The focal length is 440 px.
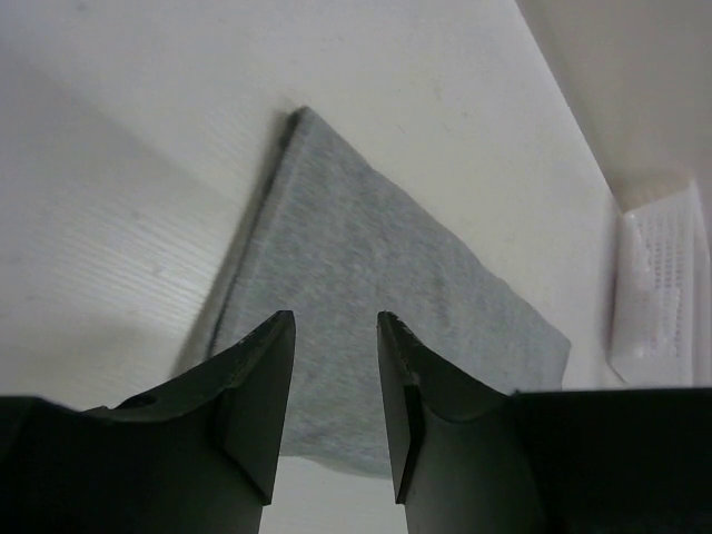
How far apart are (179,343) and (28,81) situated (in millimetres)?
120

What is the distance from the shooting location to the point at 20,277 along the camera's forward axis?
0.523 ft

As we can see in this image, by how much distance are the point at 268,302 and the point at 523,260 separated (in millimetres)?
323

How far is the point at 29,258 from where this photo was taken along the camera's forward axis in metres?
0.161

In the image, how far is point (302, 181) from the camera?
0.808ft

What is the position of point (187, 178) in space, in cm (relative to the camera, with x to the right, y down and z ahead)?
(-7.6, -4.5, 20.6)

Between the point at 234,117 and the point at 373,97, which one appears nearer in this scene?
the point at 234,117

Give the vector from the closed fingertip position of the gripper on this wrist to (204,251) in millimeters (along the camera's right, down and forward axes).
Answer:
(-65, -27, 61)

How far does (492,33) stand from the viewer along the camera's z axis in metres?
0.433

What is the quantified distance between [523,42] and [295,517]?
0.520m

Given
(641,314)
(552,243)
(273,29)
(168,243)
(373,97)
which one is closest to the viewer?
(168,243)

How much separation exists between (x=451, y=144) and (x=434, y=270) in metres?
0.115

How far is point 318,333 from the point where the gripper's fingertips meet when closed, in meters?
0.111

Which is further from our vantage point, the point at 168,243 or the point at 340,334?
the point at 340,334

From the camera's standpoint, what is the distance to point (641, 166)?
67.8cm

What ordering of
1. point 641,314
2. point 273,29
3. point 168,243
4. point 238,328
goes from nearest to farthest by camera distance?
point 168,243 → point 238,328 → point 273,29 → point 641,314

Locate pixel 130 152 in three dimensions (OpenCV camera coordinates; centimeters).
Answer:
(-9.5, -5.3, 18.8)

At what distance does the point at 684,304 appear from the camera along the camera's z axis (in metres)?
0.594

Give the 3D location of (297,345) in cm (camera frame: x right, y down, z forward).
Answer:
(-2.8, 4.1, 24.7)

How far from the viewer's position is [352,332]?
0.278 meters

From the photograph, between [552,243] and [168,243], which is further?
[552,243]

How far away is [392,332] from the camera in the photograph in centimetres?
11.9

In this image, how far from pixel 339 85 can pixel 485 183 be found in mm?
191

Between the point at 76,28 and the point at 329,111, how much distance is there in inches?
5.46

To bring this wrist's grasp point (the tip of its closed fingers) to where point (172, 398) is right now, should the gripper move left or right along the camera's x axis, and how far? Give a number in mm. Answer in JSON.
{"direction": "left", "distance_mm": 26}

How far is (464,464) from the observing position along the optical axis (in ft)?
0.169

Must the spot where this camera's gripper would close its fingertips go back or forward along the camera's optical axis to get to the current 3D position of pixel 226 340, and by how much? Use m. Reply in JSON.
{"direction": "forward", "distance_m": 0.066}
